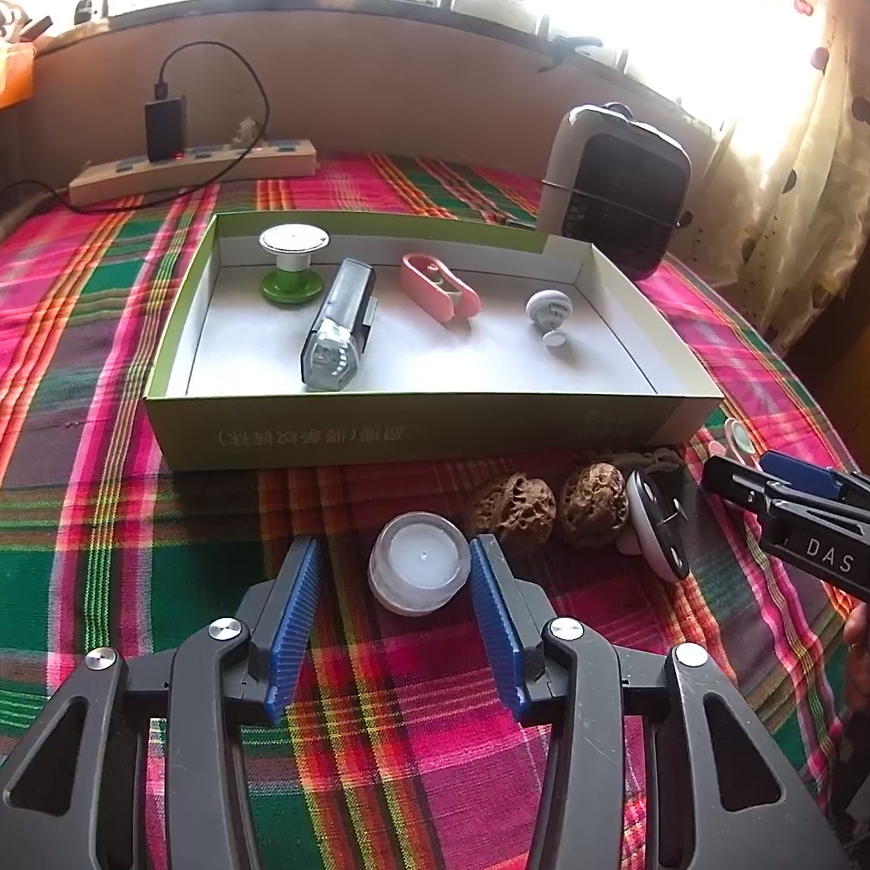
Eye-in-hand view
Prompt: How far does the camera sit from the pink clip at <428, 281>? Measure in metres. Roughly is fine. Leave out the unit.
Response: 0.21

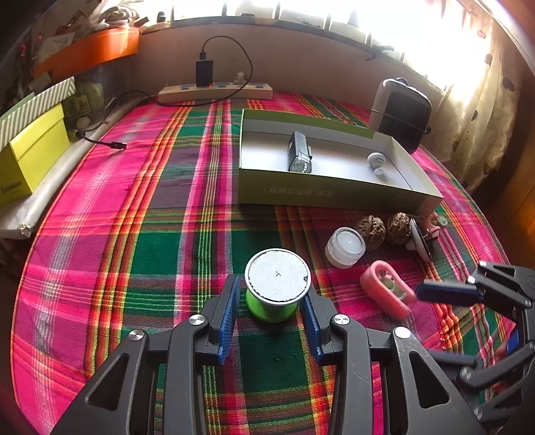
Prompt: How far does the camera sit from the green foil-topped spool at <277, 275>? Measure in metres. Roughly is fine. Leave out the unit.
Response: 0.10

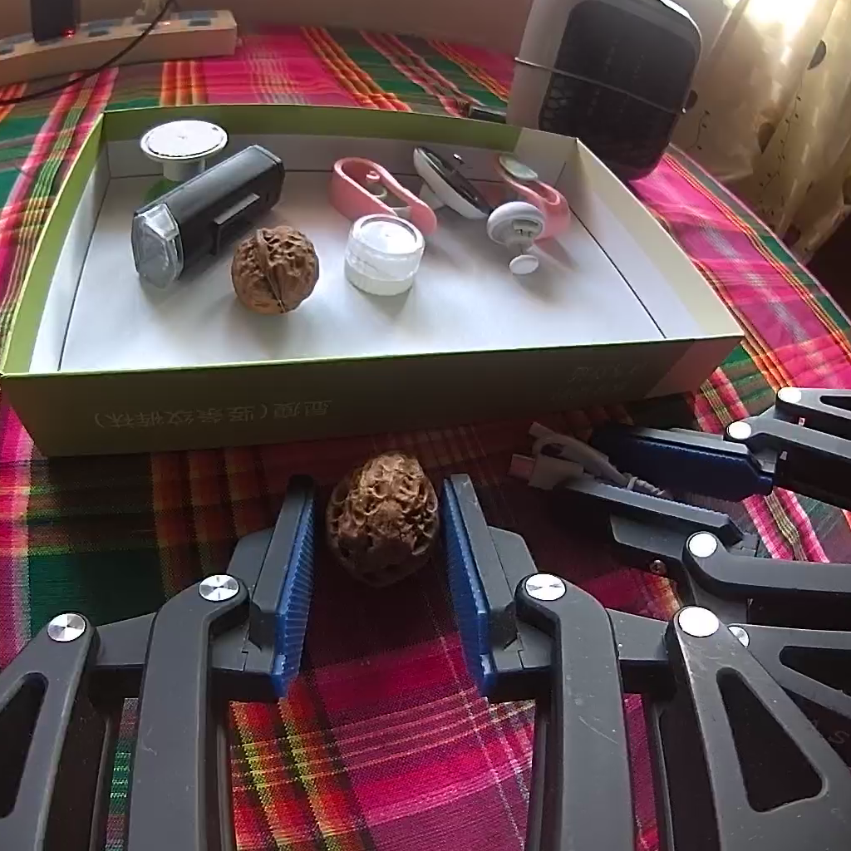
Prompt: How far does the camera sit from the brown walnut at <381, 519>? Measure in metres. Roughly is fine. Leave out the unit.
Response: 0.10

